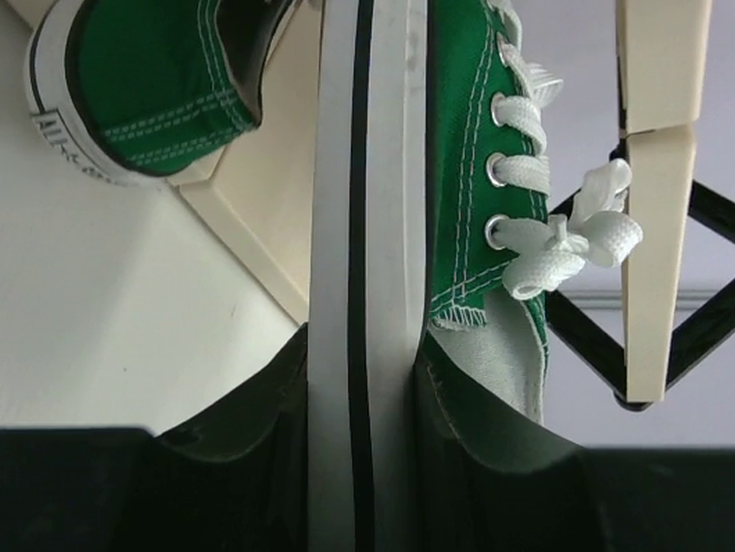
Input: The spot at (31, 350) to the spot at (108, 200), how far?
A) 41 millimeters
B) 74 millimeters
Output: B) 74 millimeters
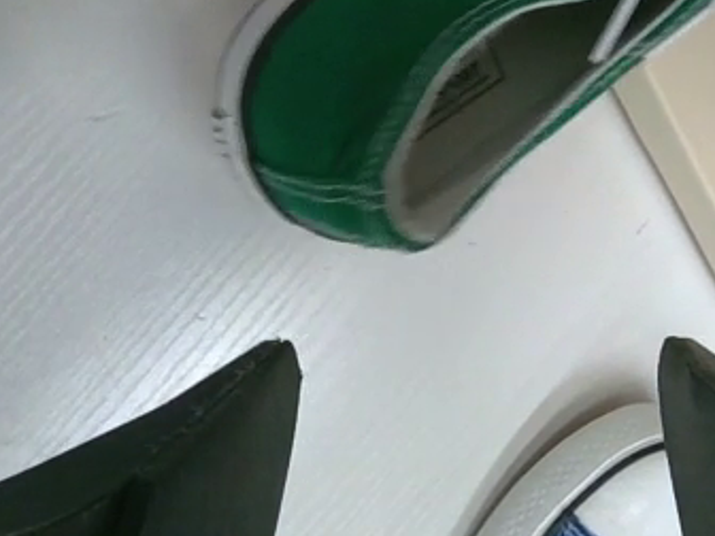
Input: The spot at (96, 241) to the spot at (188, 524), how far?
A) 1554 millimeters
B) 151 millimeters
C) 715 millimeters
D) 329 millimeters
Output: B) 151 millimeters
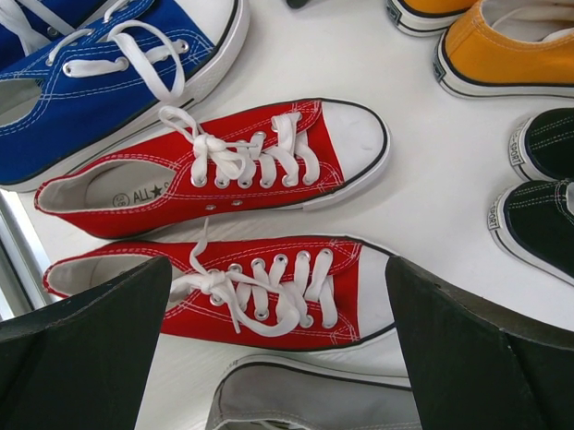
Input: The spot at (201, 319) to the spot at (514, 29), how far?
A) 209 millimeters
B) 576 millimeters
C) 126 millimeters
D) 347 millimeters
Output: D) 347 millimeters
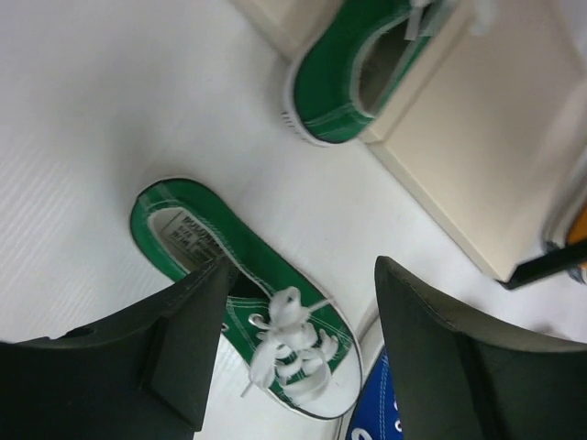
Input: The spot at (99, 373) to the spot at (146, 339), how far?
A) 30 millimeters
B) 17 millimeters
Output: B) 17 millimeters
